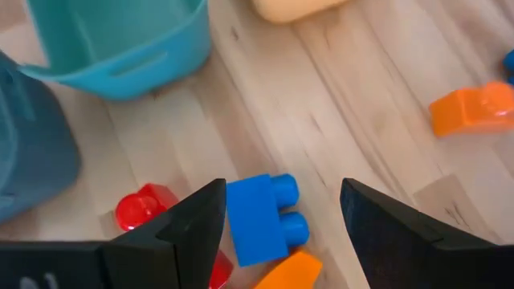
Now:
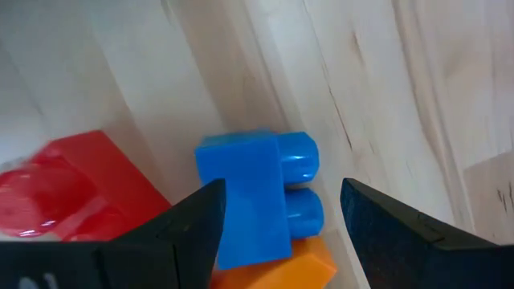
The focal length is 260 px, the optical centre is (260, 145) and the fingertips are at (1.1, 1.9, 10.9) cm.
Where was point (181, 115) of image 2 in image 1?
[213, 171]
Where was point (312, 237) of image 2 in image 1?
[301, 245]
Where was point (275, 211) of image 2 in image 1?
[273, 225]
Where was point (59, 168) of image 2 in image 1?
[150, 197]
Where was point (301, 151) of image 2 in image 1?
[286, 184]
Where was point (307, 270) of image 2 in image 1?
[300, 264]
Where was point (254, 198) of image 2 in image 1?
[258, 216]
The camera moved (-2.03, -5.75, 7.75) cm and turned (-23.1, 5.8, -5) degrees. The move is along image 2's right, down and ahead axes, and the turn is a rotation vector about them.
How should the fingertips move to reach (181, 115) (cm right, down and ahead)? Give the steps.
Same point in image 1: (213, 171)
Lens distortion: small
Corrected for the turn = (213, 171) rotated by (23.1, -5.8, 5) degrees = (185, 57)
Disparity in y = 57 - 115 = -58 px
Pixels from centre = 57 - 145 = -88 px
Depth = (focal length * move down - pixels from centre * move ahead) / disparity = (260 * (-5.75) - (-88) * 7.75) / (-58) = (-1495 - (-682)) / (-58) = -813 / (-58) = 14.0 cm
Right of the camera = (x - centre x) * depth / focal length = (181 - 260) * 14.0 / 260 = -4.3 cm
Down from the camera = (y - centre y) * depth / focal length = (115 - 145) * 14.0 / 260 = -1.6 cm
From the fingertips = (right, down, depth) - fingertips = (-4.3, -1.6, 14.0) - (1.1, 1.9, 10.9) = (-5.4, -3.5, 3.1) cm
Is that point where the fingertips would close? no
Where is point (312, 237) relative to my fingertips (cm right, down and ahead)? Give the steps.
Same point in image 1: (301, 245)
Lens distortion: small
Corrected for the turn = (301, 245) rotated by (23.1, -5.8, 5) degrees = (268, 137)
Disparity in y = 137 - 237 = -100 px
Pixels from centre = 137 - 145 = -8 px
Depth = (focal length * move down - pixels from centre * move ahead) / disparity = (260 * (-5.75) - (-8) * 7.75) / (-100) = (-1495 - (-62)) / (-100) = -1433 / (-100) = 14.3 cm
Right of the camera = (x - centre x) * depth / focal length = (312 - 260) * 14.3 / 260 = 2.9 cm
Down from the camera = (y - centre y) * depth / focal length = (237 - 145) * 14.3 / 260 = 5.1 cm
From the fingertips = (right, down, depth) - fingertips = (2.9, 5.1, 14.3) - (1.1, 1.9, 10.9) = (1.8, 3.2, 3.4) cm
Is that point where the fingertips would close? no
